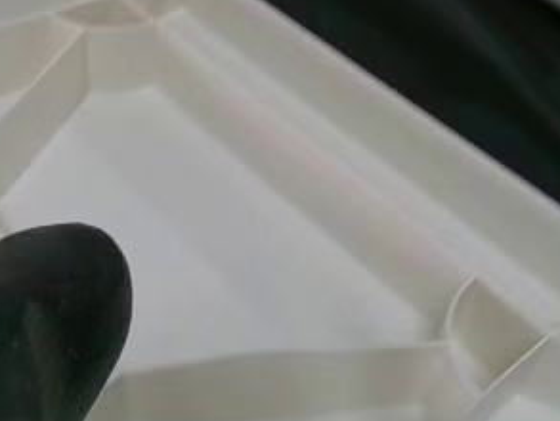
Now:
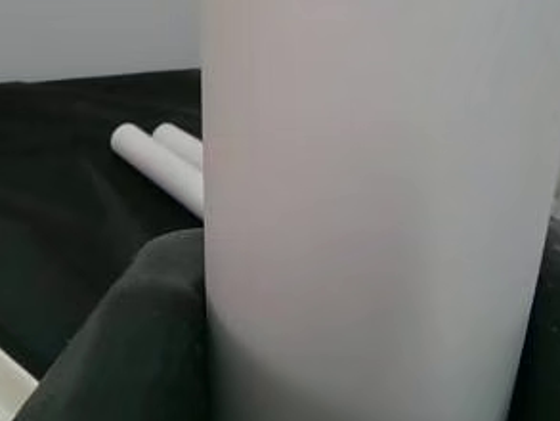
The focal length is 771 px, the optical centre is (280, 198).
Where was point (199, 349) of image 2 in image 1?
on the gripper
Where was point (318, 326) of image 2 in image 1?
out of view
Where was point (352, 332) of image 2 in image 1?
out of view
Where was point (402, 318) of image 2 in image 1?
out of view
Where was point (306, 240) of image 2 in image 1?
out of view
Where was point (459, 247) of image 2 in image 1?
out of view
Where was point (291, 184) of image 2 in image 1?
out of view
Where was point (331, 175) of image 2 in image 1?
out of view
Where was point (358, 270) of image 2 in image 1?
out of view
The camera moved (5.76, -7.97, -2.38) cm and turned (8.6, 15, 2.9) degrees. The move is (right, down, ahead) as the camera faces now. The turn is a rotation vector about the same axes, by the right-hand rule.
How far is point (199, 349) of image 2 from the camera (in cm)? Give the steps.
Match in image 1: it moves with the camera, so can't triangulate
Depth by eye ~ 7.0 cm
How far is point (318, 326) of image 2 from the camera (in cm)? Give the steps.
Match in image 1: out of view, so can't triangulate
Depth by eye ~ 6.5 cm
